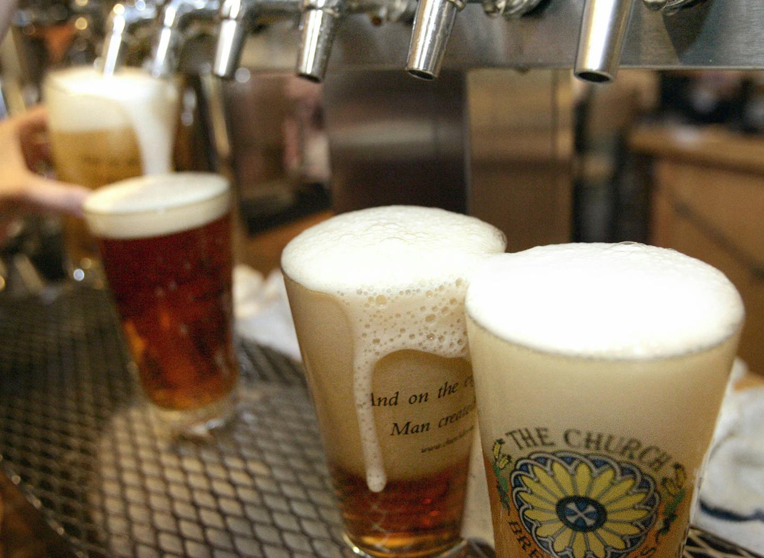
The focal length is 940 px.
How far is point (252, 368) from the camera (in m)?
0.619
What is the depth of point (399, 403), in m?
0.393
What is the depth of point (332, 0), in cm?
41.6
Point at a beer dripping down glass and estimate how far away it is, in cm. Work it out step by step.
Position in the image: (391, 368)
Edge pixels: (382, 209), (404, 555)
Size in the image = √((404 − 382)² + (555 − 209)²) = 347 px
True size ≈ 14.6 cm
Distance from the camera = focal length × true size ÷ size in the image = 940 × 14.6 ÷ 347 = 39.6 cm
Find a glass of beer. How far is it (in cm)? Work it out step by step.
Position in the image: (172, 290)
Edge pixels: (151, 175), (199, 432)
Size in the image = √((199 − 151)² + (432 − 175)²) = 261 px
True size ≈ 14.9 cm
Distance from the camera = focal length × true size ÷ size in the image = 940 × 14.9 ÷ 261 = 53.7 cm
